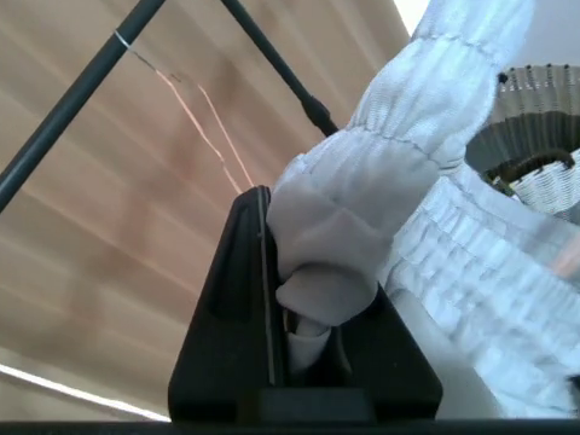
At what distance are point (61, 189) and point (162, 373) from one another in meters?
0.435

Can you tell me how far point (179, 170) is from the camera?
2.554 feet

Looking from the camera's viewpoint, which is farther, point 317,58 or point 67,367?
point 317,58

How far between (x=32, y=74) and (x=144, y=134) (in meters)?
0.207

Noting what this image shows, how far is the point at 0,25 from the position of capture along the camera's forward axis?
1.730 feet

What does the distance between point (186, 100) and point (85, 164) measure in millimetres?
242

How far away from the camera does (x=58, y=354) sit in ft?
2.125

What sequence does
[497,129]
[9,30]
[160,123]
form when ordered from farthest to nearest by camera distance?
[497,129] → [160,123] → [9,30]

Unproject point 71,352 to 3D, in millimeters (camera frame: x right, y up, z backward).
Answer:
(-391, -242, -665)

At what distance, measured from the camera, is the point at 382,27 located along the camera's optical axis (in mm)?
1184

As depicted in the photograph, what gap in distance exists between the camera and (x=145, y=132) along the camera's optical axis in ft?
2.363

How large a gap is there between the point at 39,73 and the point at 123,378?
574 millimetres

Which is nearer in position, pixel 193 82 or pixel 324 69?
pixel 193 82

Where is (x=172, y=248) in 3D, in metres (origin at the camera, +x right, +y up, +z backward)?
(-0.242, -0.062, -0.784)

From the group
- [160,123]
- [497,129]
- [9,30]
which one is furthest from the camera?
[497,129]

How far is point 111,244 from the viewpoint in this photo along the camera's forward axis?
697 millimetres

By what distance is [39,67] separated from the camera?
22.43 inches

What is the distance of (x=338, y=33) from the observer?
1.059 meters

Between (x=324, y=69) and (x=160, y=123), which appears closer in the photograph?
(x=160, y=123)

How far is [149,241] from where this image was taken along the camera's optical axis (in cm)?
74.8

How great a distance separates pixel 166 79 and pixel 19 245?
0.397 meters

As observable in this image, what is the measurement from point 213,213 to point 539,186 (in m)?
0.621

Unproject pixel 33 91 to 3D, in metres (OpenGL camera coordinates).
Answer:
(-0.397, 0.196, -0.566)
